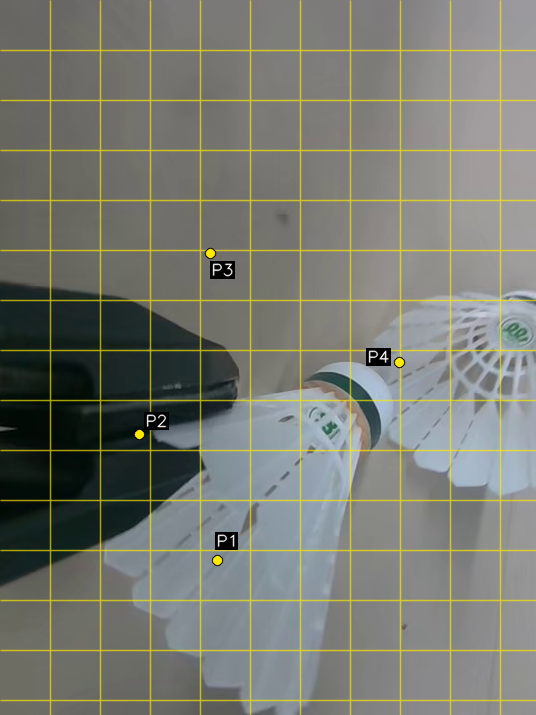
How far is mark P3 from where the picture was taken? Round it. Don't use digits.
eleven centimetres

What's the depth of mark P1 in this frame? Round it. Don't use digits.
nine centimetres

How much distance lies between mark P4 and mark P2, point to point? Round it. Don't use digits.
ten centimetres

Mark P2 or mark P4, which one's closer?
mark P2

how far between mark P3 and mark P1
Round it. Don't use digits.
seven centimetres

